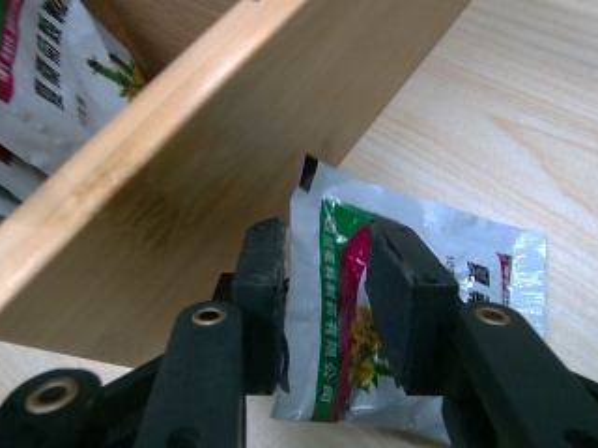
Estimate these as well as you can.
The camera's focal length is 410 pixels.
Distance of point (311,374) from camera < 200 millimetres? yes
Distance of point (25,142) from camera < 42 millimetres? no
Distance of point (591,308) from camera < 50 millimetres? no
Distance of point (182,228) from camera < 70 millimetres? no
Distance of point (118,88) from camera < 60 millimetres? no
